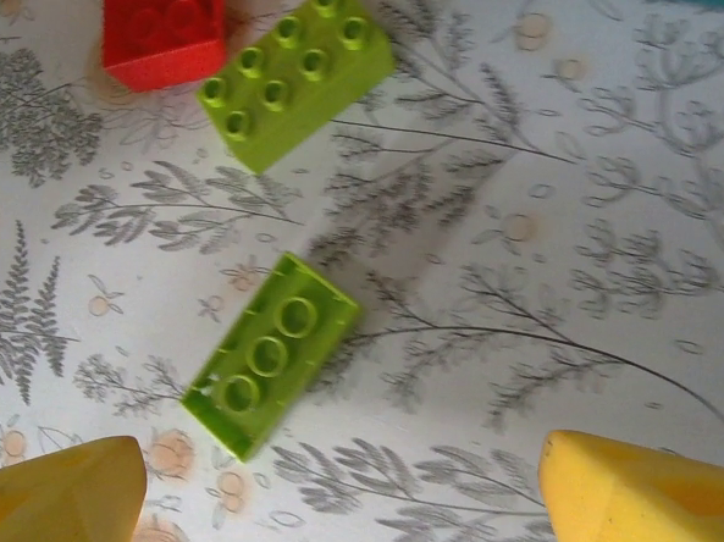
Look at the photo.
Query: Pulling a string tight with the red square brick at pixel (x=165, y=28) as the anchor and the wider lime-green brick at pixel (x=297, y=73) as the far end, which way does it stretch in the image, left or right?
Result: Right.
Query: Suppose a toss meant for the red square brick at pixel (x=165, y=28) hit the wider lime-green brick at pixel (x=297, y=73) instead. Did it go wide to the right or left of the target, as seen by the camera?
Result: Right.
